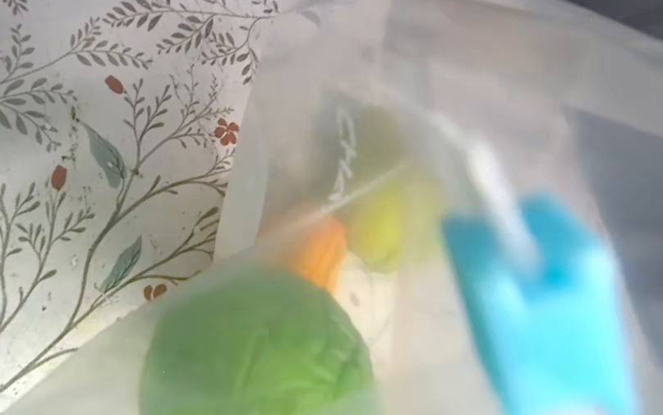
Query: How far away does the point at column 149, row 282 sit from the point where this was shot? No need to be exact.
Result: 24 cm
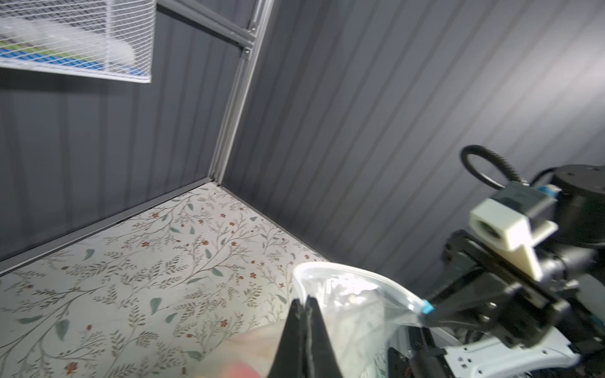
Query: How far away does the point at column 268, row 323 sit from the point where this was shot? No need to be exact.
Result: 47 cm
